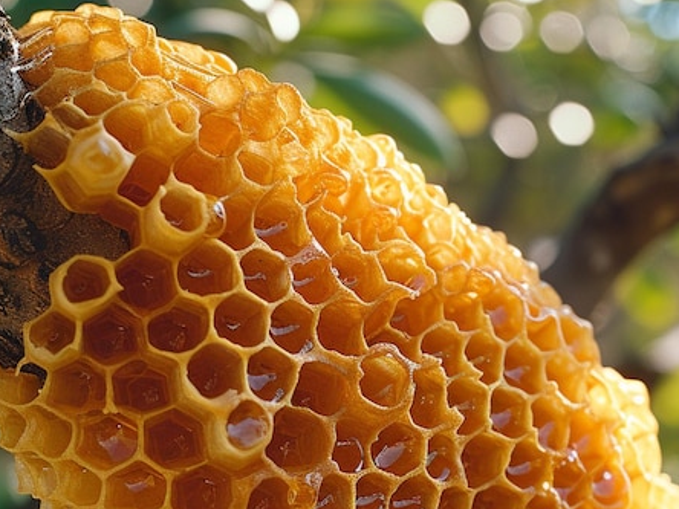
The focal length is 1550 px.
<question>Depth estimate for the hexagonal cell at x=298, y=440, please. Use mm.</question>
<answer>131</answer>
<question>Figure out whether the green leaf at x=387, y=106 or pixel x=430, y=275 is nearer the camera.</question>
<answer>pixel x=430, y=275</answer>
<question>Let me check the distance from the green leaf at x=387, y=106 to pixel x=237, y=338. Use mm.</question>
<answer>90</answer>
<question>Is pixel x=43, y=40 less than 50 mm from the camera? (yes/no)</question>
<answer>no</answer>
<question>Find the depth of pixel x=124, y=138. Use mm.</question>
<answer>124</answer>
<question>Please compute the straight-line distance between pixel x=430, y=275 and the hexagonal cell at x=298, y=440. Use mm.</question>
<answer>18</answer>
